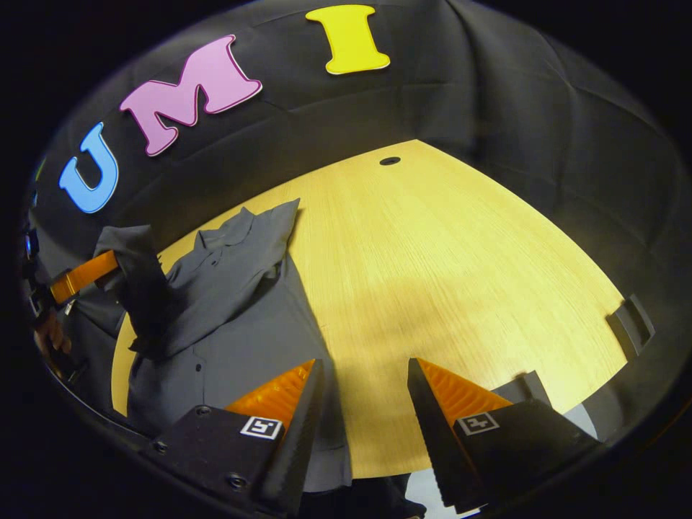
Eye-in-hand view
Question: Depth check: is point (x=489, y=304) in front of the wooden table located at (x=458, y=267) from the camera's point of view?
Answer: Yes

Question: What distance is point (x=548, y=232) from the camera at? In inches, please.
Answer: 8.9 in

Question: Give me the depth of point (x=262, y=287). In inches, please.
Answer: 12.9 in

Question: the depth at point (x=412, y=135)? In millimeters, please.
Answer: 591 mm

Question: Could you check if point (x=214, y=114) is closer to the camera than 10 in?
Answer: No

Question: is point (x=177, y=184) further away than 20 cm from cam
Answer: Yes

